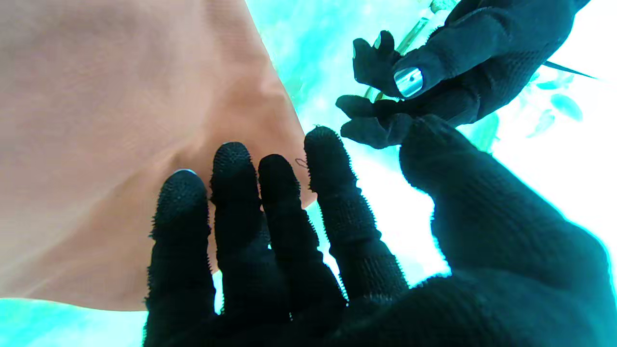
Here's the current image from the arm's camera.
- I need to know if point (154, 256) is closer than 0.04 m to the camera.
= no
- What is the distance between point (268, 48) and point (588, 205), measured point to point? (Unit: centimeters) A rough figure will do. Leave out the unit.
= 83
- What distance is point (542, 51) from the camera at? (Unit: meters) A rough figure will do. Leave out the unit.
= 0.15
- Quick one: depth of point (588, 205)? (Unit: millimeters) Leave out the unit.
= 616
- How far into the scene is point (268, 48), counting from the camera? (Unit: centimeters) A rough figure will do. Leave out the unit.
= 20
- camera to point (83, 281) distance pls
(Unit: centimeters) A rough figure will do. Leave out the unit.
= 15
